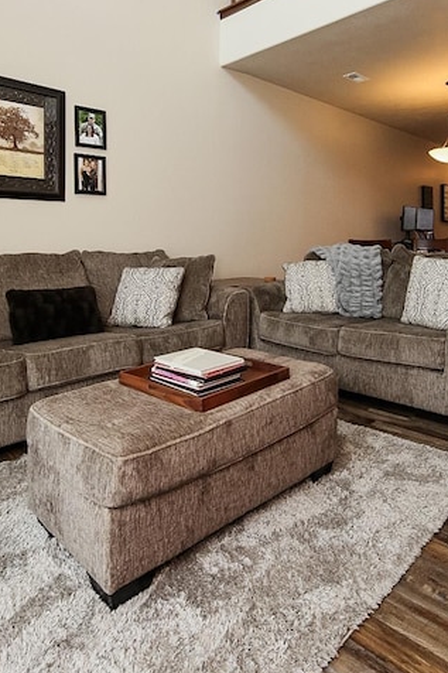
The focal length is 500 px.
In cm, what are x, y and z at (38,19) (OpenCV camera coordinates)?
(-121, -208, 291)

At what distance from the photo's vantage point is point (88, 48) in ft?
10.5

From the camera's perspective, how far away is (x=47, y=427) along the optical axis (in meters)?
1.63

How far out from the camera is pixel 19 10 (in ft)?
9.26

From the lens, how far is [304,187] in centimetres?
528

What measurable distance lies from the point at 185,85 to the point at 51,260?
6.31ft

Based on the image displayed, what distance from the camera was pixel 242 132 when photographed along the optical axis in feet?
14.6

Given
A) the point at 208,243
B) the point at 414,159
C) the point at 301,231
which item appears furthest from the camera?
the point at 414,159

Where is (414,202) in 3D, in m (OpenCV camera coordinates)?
(3.01, -2.17, 7.45)

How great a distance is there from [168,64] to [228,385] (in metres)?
3.05

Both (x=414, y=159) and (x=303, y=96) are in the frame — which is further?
(x=414, y=159)

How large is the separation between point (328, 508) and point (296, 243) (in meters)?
3.77

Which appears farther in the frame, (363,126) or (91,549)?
(363,126)

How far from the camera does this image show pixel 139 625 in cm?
145

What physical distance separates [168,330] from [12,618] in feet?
5.92

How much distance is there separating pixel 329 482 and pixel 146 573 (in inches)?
33.2

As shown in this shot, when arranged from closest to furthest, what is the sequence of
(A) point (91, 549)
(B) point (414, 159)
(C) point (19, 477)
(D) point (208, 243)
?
(A) point (91, 549) < (C) point (19, 477) < (D) point (208, 243) < (B) point (414, 159)

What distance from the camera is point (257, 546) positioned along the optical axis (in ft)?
5.70

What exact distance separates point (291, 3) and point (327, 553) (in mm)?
3659

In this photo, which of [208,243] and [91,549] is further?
[208,243]

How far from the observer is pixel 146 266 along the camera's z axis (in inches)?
139

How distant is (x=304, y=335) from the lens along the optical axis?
3.24 meters

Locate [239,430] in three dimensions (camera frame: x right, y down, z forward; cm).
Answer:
(5, 27, 169)
